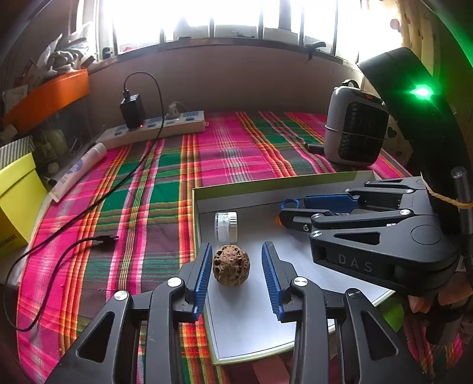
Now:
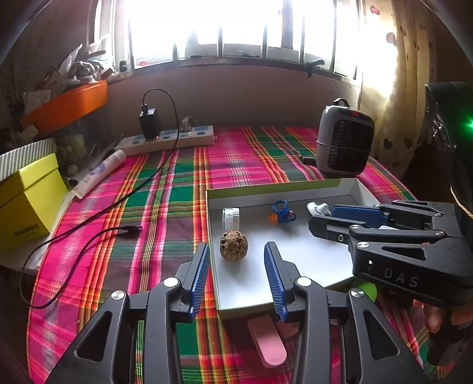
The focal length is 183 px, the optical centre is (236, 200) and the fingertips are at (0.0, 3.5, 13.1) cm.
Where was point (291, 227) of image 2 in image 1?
[302, 233]
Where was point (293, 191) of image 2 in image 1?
[301, 186]
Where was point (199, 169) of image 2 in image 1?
[187, 160]
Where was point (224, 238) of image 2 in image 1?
[218, 257]
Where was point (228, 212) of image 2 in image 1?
[222, 219]
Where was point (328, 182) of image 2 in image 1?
[342, 176]
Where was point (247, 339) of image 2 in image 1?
[253, 381]
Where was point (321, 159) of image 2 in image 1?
[330, 147]
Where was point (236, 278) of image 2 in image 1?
[235, 308]
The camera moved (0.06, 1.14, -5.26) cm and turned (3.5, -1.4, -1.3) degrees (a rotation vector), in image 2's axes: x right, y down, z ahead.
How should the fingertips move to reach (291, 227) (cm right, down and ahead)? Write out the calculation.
Match in image 1: (302, 233)
Lens distortion: small
Without the rotation = (302, 233) rotated by (-3.5, 1.4, 1.3) degrees = (307, 247)
Shift in y = 247 - 227 = 20 px
Pixels from centre = 247 - 200 = 47 px
Depth = (focal length * move down - pixels from centre * move ahead) / shift = (183 * 1.14 - 47 * (-5.26)) / 20 = (208.62 - (-247.22)) / 20 = 455.84 / 20 = 22.8 cm
Right of the camera ≈ 7.1 cm
Down from the camera ≈ 3.4 cm
From the fingertips = (right, down, depth) - fingertips = (7.1, 3.4, 22.8) - (0.0, 3.5, 13.1) = (7.1, -0.1, 9.7) cm
Is that point where the fingertips would close? no
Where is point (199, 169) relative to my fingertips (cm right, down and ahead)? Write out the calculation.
Match in image 1: (187, 160)
Lens distortion: small
Without the rotation = (187, 160) rotated by (-3.5, 1.4, 1.3) degrees = (193, 171)
Shift in x = 193 - 199 = -6 px, too small to triangulate
Depth by eye ≈ 32.5 cm
Right of the camera ≈ -6.8 cm
Down from the camera ≈ -5.7 cm
From the fingertips = (right, down, depth) - fingertips = (-6.8, -5.7, 32.5) - (0.0, 3.5, 13.1) = (-6.8, -9.2, 19.4) cm
Is that point where the fingertips would close? no
